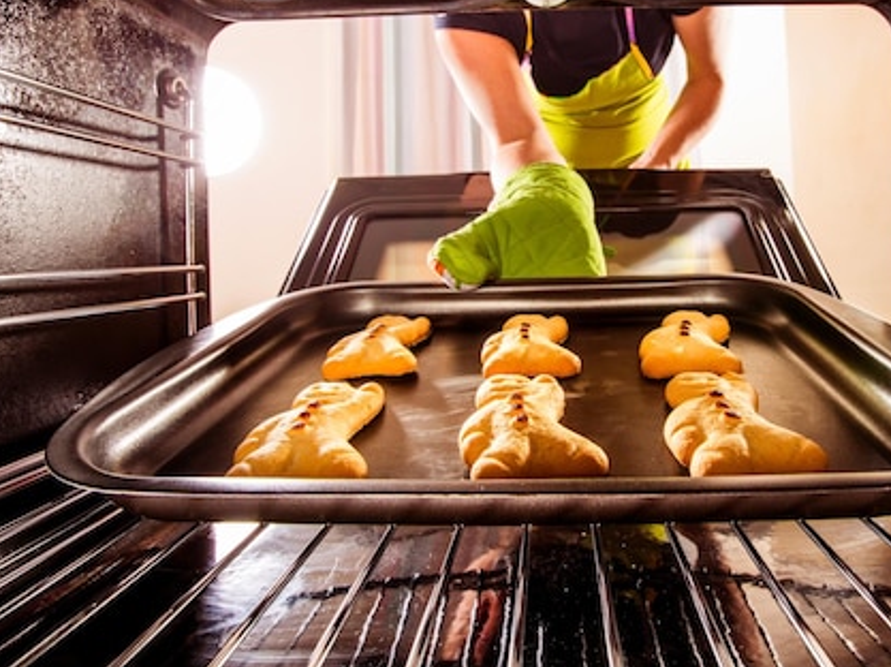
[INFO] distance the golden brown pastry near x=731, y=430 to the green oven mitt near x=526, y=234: 282 millimetres
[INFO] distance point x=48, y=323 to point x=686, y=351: 336 millimetres
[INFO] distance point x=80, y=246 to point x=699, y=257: 472 millimetres
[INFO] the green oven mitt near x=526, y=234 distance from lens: 598 millimetres
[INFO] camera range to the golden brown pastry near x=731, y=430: 354 millimetres
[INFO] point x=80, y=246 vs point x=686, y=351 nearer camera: point x=80, y=246
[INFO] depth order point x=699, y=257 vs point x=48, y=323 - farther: point x=699, y=257
